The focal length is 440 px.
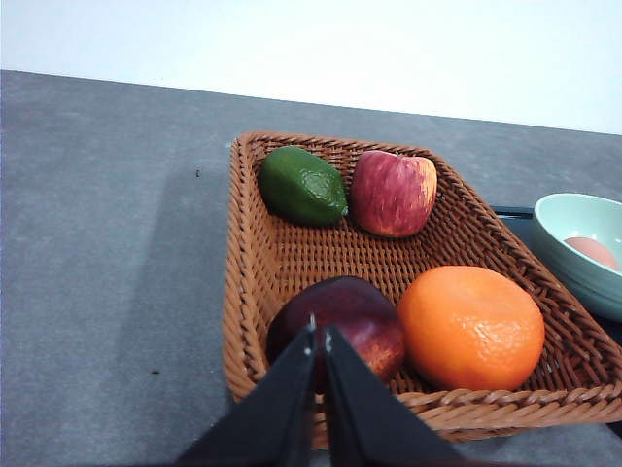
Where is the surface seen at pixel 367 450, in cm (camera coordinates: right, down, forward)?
(0.7, 3.5, 7.0)

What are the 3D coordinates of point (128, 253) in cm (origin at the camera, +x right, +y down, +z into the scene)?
(-14.4, 1.5, 32.9)

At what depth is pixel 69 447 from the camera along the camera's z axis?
20.4 centimetres

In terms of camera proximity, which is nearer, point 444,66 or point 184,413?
point 184,413

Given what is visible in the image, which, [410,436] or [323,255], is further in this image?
[323,255]

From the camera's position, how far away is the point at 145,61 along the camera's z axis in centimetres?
64.9

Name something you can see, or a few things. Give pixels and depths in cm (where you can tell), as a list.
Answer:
- orange (472, 328): 21.7 cm
- dark red fruit (337, 324)
- green fruit (302, 186): 34.7 cm
- red-yellow apple (393, 192): 33.9 cm

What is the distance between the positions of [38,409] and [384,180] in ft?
0.844

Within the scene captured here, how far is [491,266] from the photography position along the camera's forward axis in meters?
0.306

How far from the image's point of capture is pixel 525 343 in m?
0.216

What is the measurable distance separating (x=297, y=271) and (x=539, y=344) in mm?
162

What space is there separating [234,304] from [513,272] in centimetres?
18.6

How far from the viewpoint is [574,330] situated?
0.240 metres

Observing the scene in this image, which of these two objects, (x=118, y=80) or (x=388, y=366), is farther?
(x=118, y=80)

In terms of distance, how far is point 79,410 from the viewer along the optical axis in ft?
0.722

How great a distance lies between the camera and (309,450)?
10.3 centimetres

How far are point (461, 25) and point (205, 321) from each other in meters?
0.627

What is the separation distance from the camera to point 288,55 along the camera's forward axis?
0.676 m
